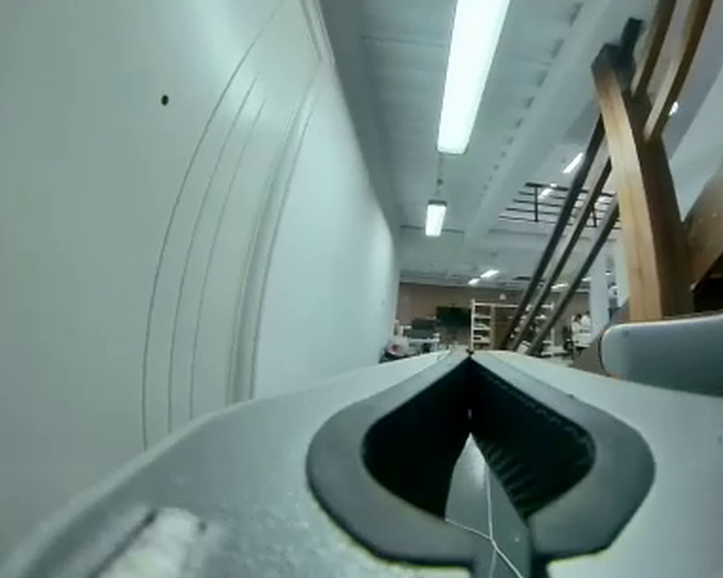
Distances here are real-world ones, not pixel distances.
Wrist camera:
Straight-line distance, the point at (648,264) to the point at (527,264): 2.971 meters.
Along the camera's viewing axis, the point at (648,264) is 0.552 meters out.
Relative to the camera, the point at (394,182) sits at a depth of 2.849 meters.
The distance from the camera to the point at (519,264) is 3.265 meters.
Of the point at (608,52) and the point at (527,264), the more remote from the camera is the point at (527,264).
In camera coordinates, the point at (655,154) has a depth of 0.520 meters.
